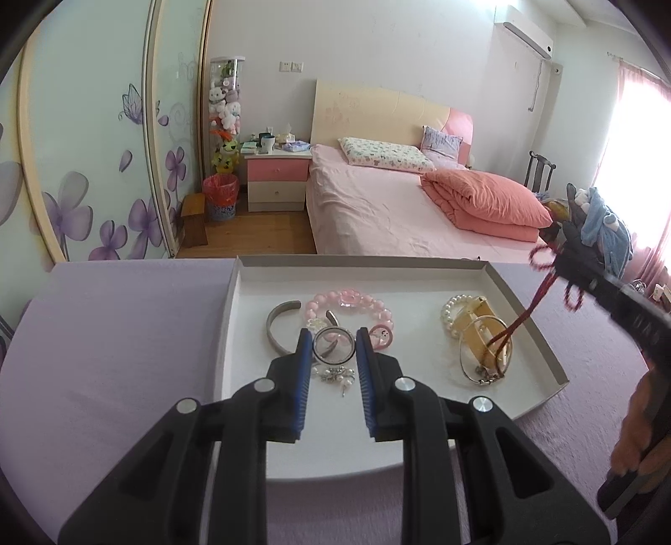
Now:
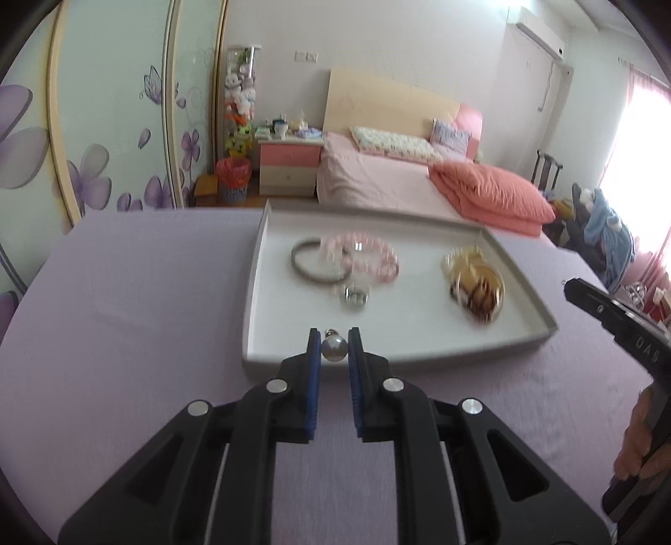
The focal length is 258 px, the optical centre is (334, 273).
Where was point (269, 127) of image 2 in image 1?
[255, 141]
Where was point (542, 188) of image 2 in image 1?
[536, 189]
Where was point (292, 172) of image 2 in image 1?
[281, 188]
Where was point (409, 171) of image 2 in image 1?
[400, 181]
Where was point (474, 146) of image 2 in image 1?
[466, 151]
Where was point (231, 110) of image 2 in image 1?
[216, 125]
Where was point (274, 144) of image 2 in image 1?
[261, 159]
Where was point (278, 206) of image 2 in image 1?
[251, 259]
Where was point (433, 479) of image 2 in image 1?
on the gripper
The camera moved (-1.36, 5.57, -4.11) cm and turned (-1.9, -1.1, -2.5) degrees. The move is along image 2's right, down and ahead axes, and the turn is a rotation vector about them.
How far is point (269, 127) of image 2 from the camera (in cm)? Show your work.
Match in image 1: (255, 141)
Lens distortion: too large to triangulate
Depth ≈ 172.0 cm
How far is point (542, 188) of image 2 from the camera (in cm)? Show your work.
Match in image 1: (536, 189)
Lens distortion: too large to triangulate
Depth ≈ 195.8 cm
